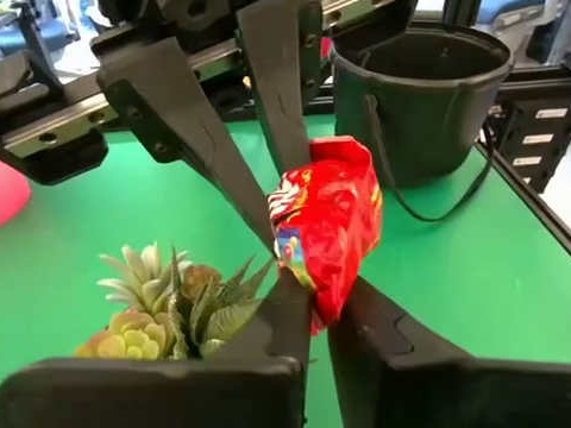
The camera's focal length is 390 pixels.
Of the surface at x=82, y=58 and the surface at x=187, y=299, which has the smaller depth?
The surface at x=187, y=299
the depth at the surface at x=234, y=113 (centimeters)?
56.2 centimeters
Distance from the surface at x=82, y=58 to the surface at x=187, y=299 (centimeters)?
304.4 centimeters
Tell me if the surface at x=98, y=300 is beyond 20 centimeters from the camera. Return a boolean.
True
